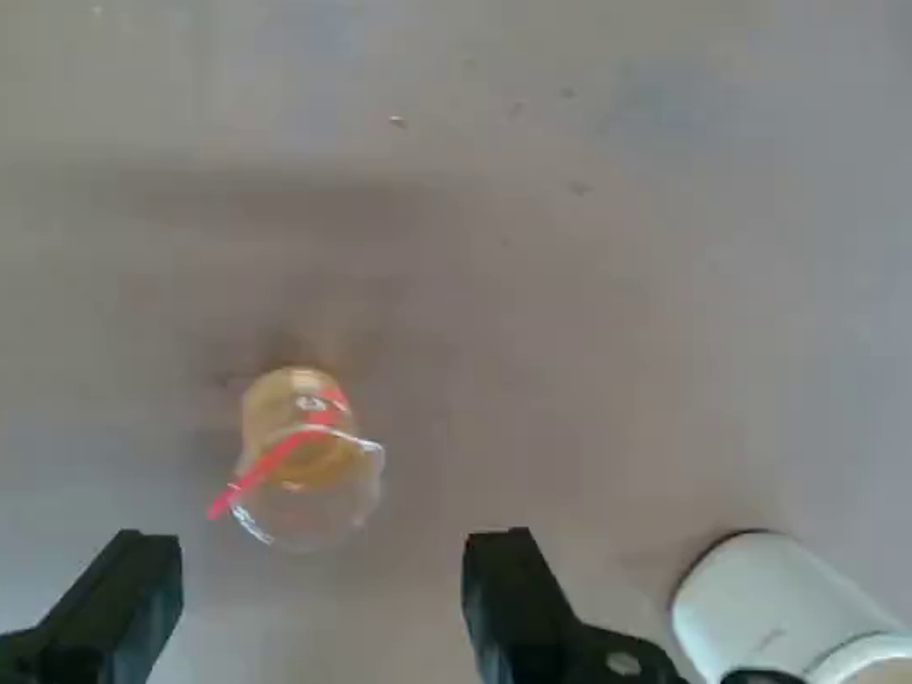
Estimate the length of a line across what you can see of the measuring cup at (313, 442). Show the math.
Real size ≈ 10.5 cm
Opposite edges: (281, 547), (333, 378)
Size in pixels = sqrt((333 - 281)^2 + (547 - 378)^2) = 177 px
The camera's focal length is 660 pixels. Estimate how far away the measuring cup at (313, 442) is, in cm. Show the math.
Distance from the camera = focal length * real size / size in pixels = 660 * 10.5 / 177 = 39.2 cm
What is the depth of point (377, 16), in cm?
36.5
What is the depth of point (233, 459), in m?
0.445
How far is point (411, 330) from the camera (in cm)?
43.2
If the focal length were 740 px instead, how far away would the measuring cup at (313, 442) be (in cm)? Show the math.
Distance from the camera = focal length * real size / size in pixels = 740 * 10.5 / 177 = 43.9 cm
